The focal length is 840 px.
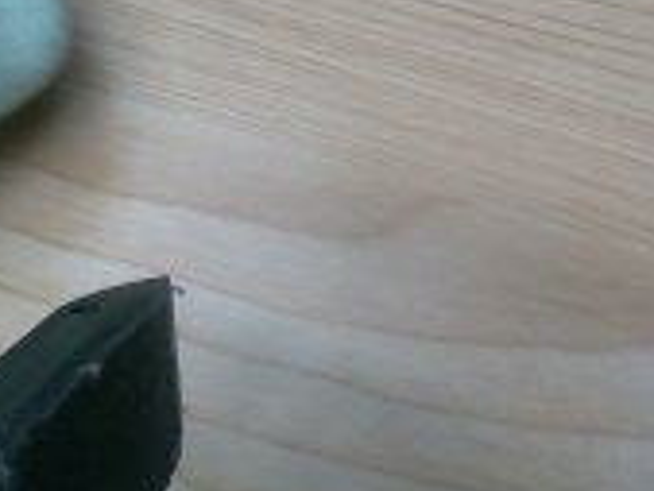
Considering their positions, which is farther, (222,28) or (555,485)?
(222,28)

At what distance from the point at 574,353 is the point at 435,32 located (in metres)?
0.069

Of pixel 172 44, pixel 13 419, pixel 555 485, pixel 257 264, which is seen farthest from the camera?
pixel 172 44

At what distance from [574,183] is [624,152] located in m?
0.011

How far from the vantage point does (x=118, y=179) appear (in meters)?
0.147

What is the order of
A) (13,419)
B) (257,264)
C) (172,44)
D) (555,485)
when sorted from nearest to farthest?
(13,419), (555,485), (257,264), (172,44)

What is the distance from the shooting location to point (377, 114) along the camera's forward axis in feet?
0.489

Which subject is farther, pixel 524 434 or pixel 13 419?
pixel 524 434

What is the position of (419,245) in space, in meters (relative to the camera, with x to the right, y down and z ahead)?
(0.015, 0.000, 0.134)

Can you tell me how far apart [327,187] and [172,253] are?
2.7cm

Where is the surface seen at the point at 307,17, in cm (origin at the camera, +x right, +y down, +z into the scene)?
(-0.3, -4.3, 16.3)

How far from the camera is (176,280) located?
135 millimetres

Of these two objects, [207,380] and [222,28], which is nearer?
[207,380]

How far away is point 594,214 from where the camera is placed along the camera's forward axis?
13.4 cm

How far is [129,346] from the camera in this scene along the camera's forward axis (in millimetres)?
85

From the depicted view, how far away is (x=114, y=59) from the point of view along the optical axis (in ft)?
0.531

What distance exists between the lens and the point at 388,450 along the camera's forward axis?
117 mm

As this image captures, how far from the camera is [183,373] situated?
12.7 centimetres

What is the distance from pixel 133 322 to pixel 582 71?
0.099m

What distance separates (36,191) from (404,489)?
8.0 cm

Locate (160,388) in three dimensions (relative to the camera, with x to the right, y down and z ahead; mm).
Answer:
(-18, 16, 93)

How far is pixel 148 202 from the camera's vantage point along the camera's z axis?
0.472 ft
